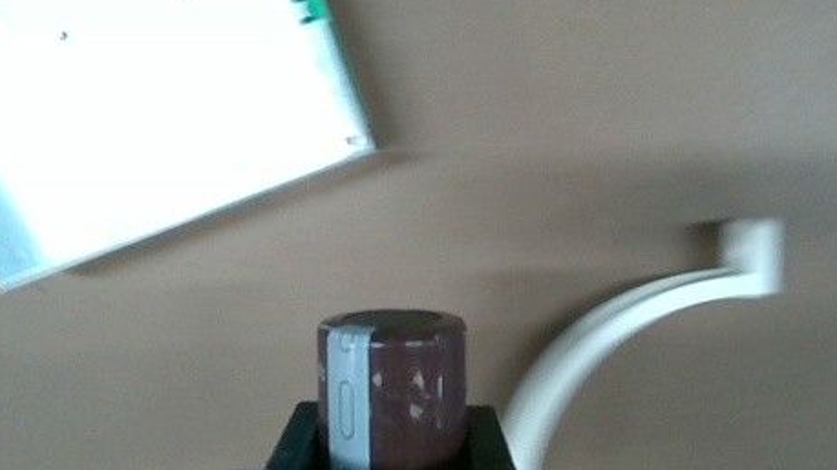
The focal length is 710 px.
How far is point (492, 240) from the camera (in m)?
0.261
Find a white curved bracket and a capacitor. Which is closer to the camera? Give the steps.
White curved bracket: at (750, 245), depth ≈ 23.6 cm
Capacitor: at (392, 383), depth ≈ 12.7 cm
Depths: 12.7 < 23.6
Closer: capacitor
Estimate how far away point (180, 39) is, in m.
0.219
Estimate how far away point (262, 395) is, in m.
0.265
